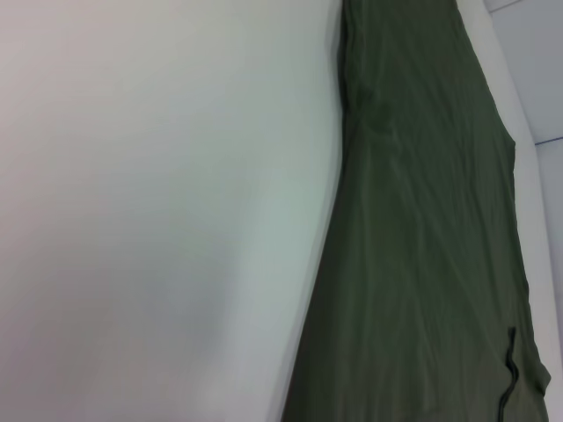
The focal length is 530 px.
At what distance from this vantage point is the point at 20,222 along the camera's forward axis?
133mm

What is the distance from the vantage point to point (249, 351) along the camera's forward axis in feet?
0.651

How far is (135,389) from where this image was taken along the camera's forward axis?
15.1 cm

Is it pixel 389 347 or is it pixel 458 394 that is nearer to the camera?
pixel 389 347

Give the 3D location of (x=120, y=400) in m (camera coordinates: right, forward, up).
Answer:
(-0.042, 0.146, -0.050)

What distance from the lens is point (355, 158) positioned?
0.300m

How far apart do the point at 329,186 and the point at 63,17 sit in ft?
0.534

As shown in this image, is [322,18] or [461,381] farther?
[461,381]

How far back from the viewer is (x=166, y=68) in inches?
7.56

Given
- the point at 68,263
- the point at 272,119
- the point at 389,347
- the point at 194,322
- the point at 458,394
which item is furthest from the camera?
the point at 458,394

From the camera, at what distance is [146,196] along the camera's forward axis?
170mm

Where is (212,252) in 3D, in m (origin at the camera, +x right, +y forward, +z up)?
(-0.023, 0.192, -0.014)

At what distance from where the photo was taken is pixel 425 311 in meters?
0.363

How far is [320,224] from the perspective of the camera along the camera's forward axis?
0.877 ft

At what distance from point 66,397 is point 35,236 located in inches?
1.60

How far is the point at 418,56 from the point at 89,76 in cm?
39.3

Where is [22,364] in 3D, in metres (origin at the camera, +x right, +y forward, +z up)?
(-0.059, 0.126, -0.035)

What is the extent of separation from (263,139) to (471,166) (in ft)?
1.369

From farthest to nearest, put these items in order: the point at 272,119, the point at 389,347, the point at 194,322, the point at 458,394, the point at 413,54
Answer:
the point at 413,54 > the point at 458,394 > the point at 389,347 > the point at 272,119 > the point at 194,322

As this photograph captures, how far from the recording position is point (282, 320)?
0.221 m

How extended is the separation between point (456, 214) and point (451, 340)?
0.448 ft

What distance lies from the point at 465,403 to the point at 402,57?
0.907 feet

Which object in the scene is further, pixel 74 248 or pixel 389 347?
pixel 389 347
